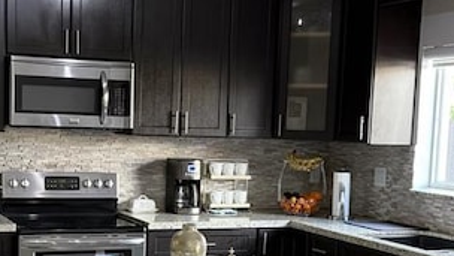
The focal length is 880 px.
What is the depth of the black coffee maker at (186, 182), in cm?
577.7
